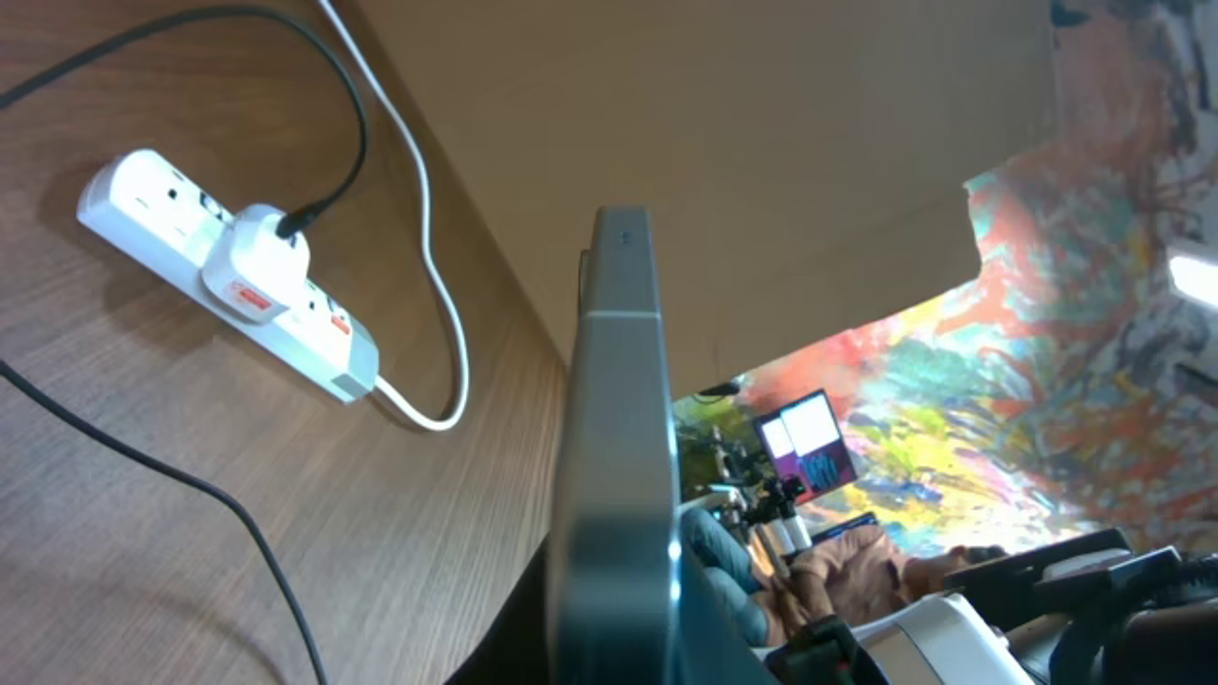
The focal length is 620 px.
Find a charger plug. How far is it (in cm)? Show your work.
Pixel: (255, 267)
Endpoints: (232, 308), (279, 237)
Size in the image = √((279 − 232)² + (308 − 237)²) = 85 px
Actual size ≈ 4.9 cm
Distance = focal length × actual size / size in the image = 620 × 4.9 / 85 = 35.7 cm
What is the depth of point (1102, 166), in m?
2.53
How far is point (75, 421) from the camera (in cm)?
27.9
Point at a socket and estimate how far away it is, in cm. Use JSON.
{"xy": [145, 208], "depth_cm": 33.0}
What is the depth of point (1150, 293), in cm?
268.8
